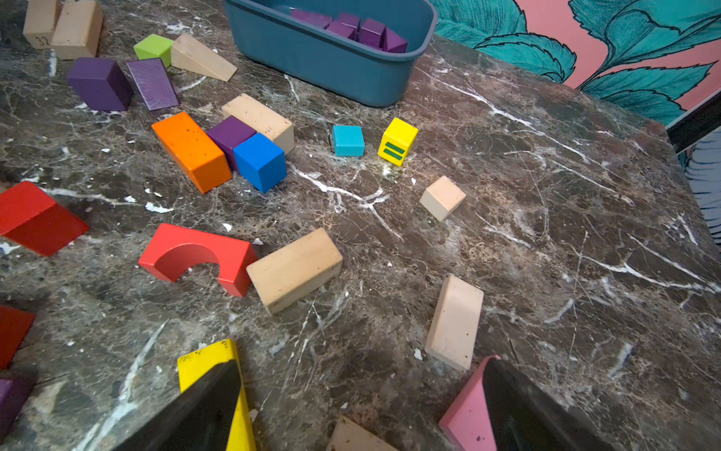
true width of the orange block at column 191, row 147 (inches) = 1.3
estimated 3D distance, the purple cube at column 98, row 82 to the purple brick at column 148, row 74 (inches) = 1.6
far object the orange block at column 191, row 147 vs the purple brick at column 148, row 74 = purple brick
